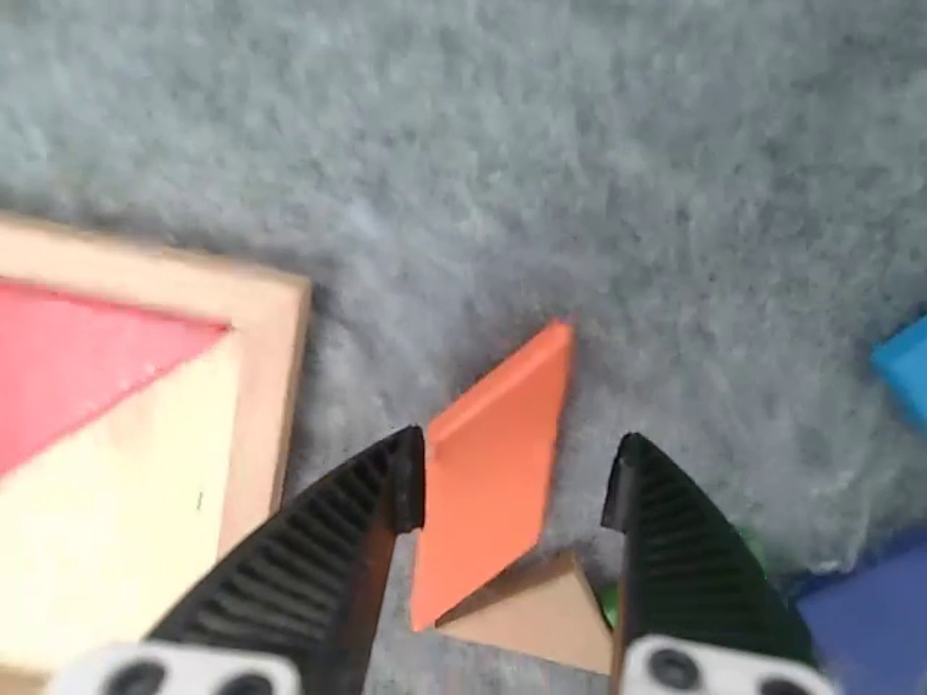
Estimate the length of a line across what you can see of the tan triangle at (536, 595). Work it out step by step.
True span ≈ 2.1 cm
Edge pixels: (522, 652), (544, 564)
Span in the image = √((544 - 522)² + (652 - 564)²) = 91 px
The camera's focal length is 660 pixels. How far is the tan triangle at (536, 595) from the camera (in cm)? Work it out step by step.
Distance from the camera = focal length · true span / span in the image = 660 · 2.1 / 91 = 15.2 cm
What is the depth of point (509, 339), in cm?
13.6
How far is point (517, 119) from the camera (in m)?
0.123
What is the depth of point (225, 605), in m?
0.083
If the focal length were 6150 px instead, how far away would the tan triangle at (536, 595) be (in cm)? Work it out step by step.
Distance from the camera = focal length · true span / span in the image = 6150 · 2.1 / 91 = 141.9 cm
